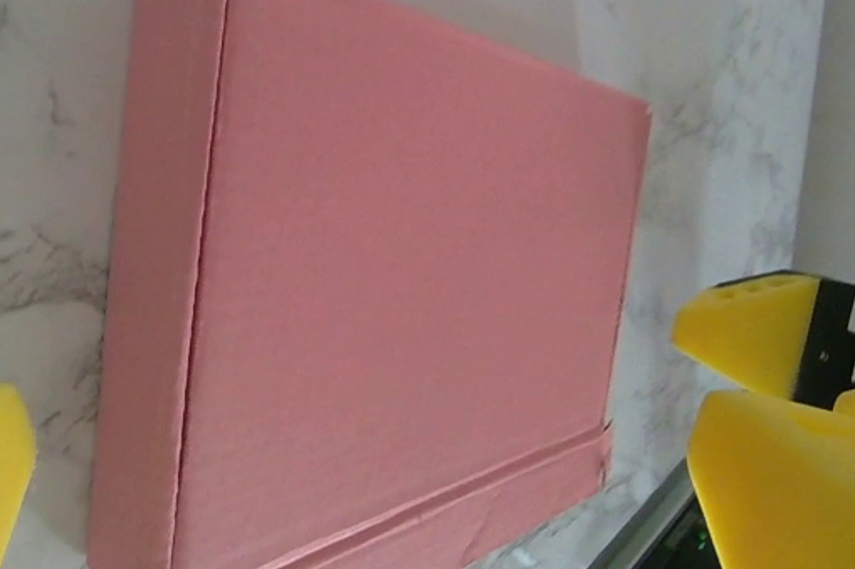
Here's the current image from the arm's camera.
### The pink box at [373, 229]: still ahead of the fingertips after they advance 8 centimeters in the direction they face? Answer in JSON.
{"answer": false}

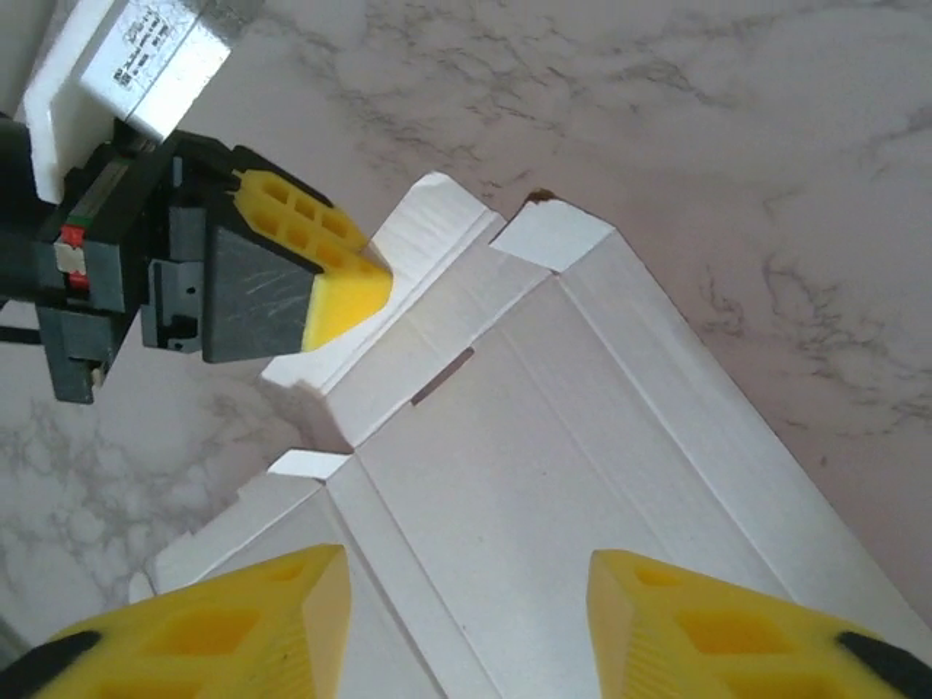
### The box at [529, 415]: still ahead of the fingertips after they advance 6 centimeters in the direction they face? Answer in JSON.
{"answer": true}

